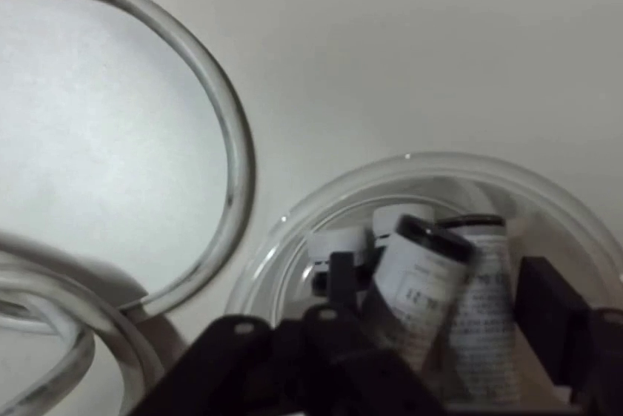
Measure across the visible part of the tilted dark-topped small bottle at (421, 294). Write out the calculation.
True size ≈ 2.5 cm
Edge pixels: (374, 271), (450, 308)
Size in pixels = √((450 - 374)² + (308 - 271)²) = 85 px
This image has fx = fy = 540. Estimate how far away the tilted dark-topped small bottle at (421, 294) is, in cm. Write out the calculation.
Distance from the camera = focal length · true size / size in pixels = 540 · 2.5 / 85 = 15.9 cm
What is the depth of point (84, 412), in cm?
21.2
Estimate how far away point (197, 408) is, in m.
0.092
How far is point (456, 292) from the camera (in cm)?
16.1
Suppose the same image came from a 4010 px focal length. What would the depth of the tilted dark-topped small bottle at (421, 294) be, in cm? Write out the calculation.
Distance from the camera = focal length · true size / size in pixels = 4010 · 2.5 / 85 = 117.9 cm
